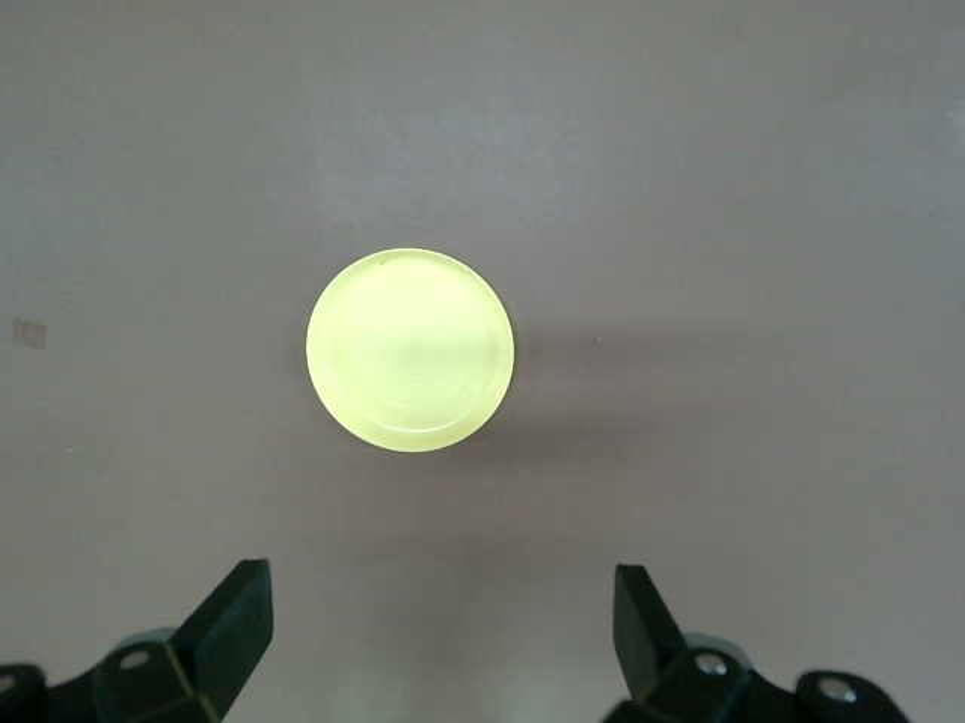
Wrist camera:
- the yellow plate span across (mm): 189
